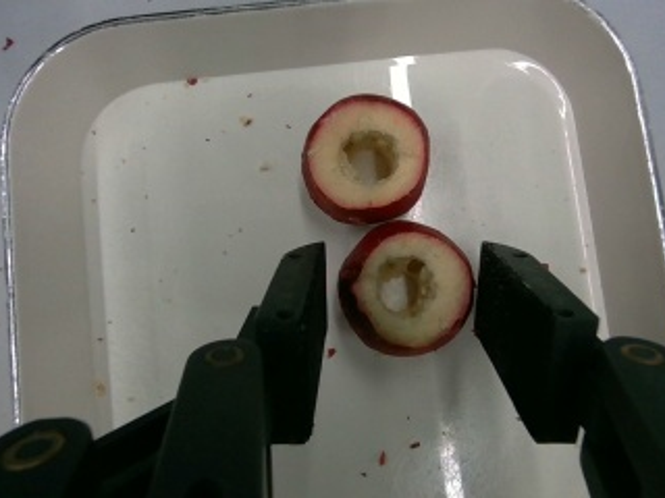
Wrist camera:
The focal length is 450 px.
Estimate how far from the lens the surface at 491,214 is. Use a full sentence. The camera is separated from the surface at 491,214 by 4.6 inches.
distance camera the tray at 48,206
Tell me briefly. The depth of the tray at 48,206 is 4.5 inches.
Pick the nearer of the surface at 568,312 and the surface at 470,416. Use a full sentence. Comparing the surface at 568,312 and the surface at 470,416, the smaller distance from the camera belongs to the surface at 568,312.
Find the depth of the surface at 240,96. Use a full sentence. In camera coordinates, the surface at 240,96 has a depth of 4.9 inches.
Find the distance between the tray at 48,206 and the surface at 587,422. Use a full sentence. The vector from the tray at 48,206 to the surface at 587,422 has a length of 4.9 inches.
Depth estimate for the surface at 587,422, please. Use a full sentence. The camera sees the surface at 587,422 at a depth of 2.6 inches.
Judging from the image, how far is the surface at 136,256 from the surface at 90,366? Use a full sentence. The segment joining the surface at 136,256 and the surface at 90,366 has a length of 1.2 inches.
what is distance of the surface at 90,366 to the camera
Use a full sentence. The surface at 90,366 has a depth from the camera of 4.7 inches.
